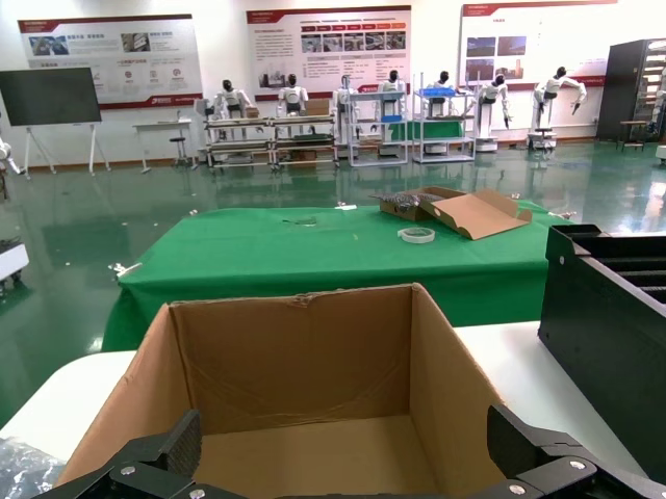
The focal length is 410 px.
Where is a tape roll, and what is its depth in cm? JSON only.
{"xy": [416, 235], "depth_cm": 107.7}
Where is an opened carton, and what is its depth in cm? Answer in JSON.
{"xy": [474, 213], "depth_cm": 115.2}
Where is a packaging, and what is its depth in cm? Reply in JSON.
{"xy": [19, 469], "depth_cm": 40.4}
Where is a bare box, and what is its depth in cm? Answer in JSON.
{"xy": [303, 355], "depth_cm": 40.8}
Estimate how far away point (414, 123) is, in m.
6.366
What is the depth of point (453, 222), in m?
1.095
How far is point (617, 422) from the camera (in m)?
0.399
